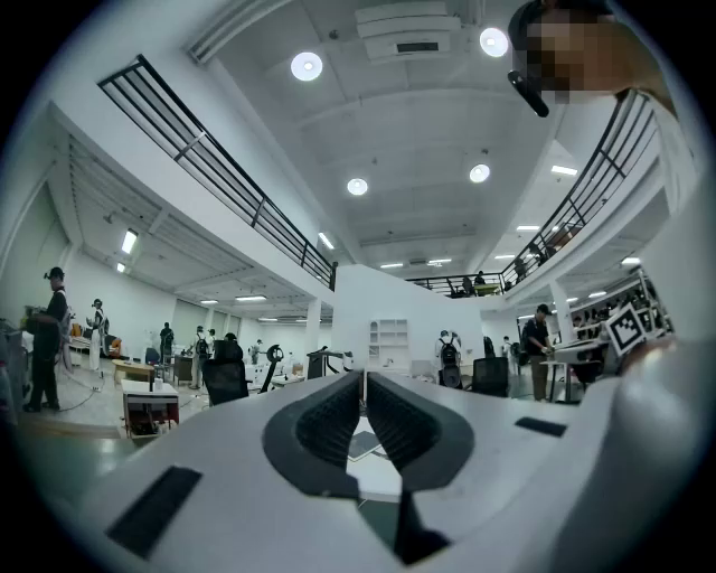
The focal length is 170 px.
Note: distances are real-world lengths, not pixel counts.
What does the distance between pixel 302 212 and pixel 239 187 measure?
6.877 ft

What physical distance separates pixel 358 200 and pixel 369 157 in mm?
1743

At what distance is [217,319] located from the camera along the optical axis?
544.4 cm

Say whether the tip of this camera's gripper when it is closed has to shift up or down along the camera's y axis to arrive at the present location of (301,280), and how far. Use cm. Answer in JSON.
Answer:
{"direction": "up", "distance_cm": 19.5}

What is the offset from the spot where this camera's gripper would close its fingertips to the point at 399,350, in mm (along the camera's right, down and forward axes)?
(951, 1506, 3773)

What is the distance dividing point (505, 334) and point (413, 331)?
4741 mm

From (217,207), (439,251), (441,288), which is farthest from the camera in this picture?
(439,251)

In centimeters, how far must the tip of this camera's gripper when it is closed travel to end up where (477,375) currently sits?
258.1

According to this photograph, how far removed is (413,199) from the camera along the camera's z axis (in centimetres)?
556.7

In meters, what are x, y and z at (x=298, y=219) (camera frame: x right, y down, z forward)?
(-1.605, -1.730, 4.004)

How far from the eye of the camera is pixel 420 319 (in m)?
4.073

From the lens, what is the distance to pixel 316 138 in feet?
11.676

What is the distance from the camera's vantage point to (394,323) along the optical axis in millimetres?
4129

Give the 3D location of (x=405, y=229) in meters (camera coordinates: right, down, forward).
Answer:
(2.003, -2.544, 7.124)

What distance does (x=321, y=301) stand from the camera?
4284 mm

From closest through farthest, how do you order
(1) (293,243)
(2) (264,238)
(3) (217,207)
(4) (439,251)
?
1. (3) (217,207)
2. (2) (264,238)
3. (1) (293,243)
4. (4) (439,251)

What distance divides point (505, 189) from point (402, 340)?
598.6 centimetres

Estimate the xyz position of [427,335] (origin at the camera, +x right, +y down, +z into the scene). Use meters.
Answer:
(1.659, 1.191, 3.888)

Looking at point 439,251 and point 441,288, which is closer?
point 441,288

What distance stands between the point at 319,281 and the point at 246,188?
260.0 centimetres

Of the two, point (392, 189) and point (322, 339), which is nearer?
point (392, 189)

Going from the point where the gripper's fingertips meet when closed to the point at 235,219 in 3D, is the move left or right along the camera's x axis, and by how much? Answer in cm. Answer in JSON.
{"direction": "left", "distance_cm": 176.2}

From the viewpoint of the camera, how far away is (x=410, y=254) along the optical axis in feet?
28.456

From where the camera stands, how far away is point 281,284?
3961mm

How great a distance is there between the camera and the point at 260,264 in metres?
2.448

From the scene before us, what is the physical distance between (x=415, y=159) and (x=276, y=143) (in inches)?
147.92
